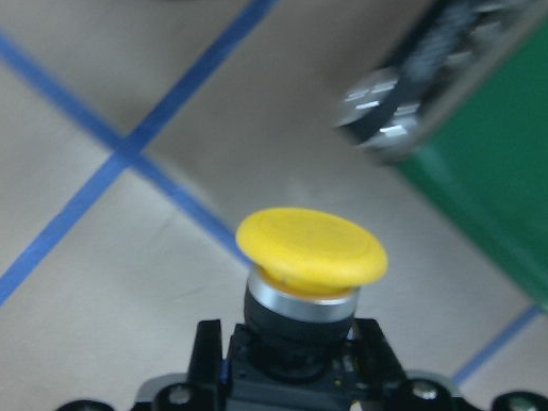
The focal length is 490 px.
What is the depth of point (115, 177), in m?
0.249
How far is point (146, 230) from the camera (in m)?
0.257
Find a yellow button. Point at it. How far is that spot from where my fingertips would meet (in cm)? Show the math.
Where the fingertips would meet: pixel (285, 348), depth ≈ 16.0 cm
Yellow button: pixel (312, 251), depth ≈ 12.3 cm
Ahead = object depth − fingertip depth = 12.3 − 16.0 = -3.7 cm
Right of the fingertips ≈ 0.4 cm
Down from the fingertips ≈ -3.7 cm
Distance = √(ahead² + right² + down²) = √((-3.7)² + 0.4² + (-3.7)²) = 5.2 cm
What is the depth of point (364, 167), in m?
0.258
